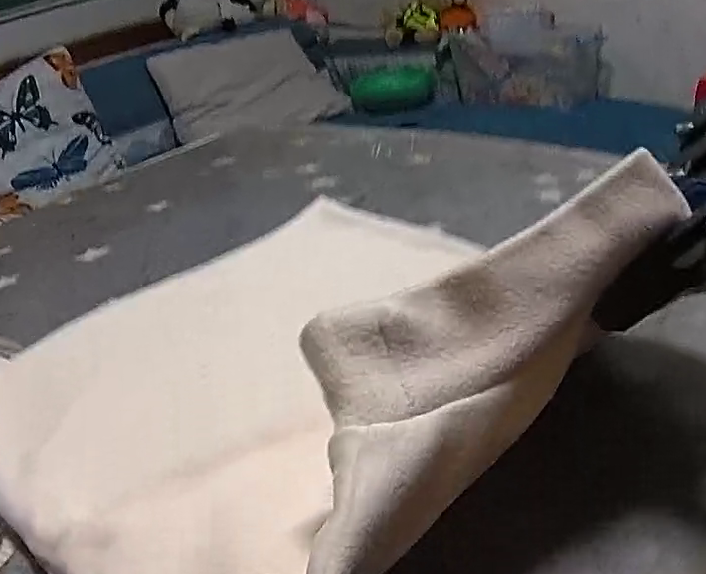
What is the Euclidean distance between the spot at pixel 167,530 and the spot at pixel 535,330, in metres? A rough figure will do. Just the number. 0.12
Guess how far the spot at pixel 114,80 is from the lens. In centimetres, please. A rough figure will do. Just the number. 218
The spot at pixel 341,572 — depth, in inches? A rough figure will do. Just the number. 6
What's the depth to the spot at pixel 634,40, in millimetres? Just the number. 2124
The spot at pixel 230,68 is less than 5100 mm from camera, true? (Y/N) Y
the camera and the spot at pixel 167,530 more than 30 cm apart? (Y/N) N
